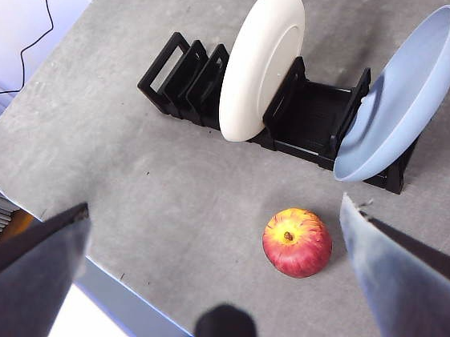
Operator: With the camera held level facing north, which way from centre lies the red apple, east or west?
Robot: east
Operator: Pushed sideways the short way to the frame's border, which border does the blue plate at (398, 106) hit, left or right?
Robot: right
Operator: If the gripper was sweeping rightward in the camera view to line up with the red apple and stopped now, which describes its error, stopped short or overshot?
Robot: stopped short
